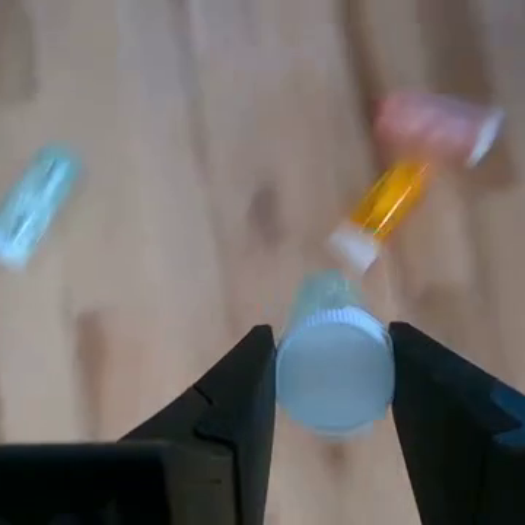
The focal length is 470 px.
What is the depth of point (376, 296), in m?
0.26
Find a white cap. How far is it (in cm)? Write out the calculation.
Pixel: (336, 372)
Opposite edges: (331, 309), (339, 436)
Size in pixels = √((339 − 331)² + (436 − 309)²) = 127 px
Physical size ≈ 2.7 cm
Depth = focal length × physical size ÷ size in pixels = 470 × 2.7 ÷ 127 = 10.0 cm
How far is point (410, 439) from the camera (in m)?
0.09
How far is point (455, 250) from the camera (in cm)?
26.6
